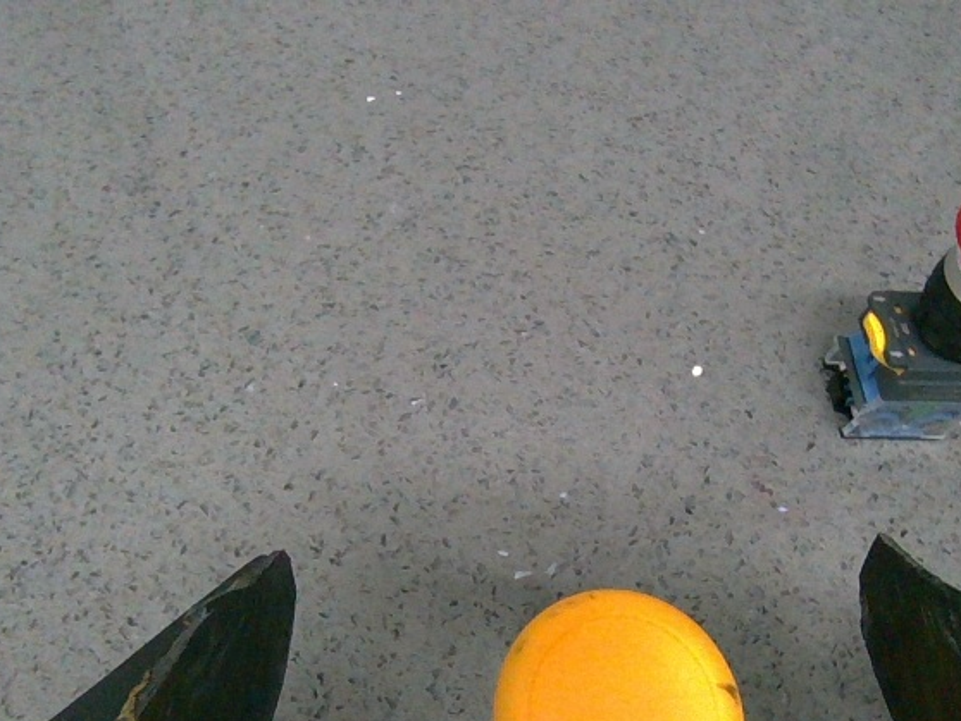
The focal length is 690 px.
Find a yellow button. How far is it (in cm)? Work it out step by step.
Location: (622, 706)
Edges: (495, 707), (743, 707)
Size in pixels = 743 - 495 = 248 px
Physical size ≈ 3.6 cm
Distance = focal length * physical size / size in pixels = 690 * 3.6 / 248 = 10.0 cm
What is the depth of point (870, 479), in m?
0.203
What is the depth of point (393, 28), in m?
0.305
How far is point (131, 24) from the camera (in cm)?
30.1
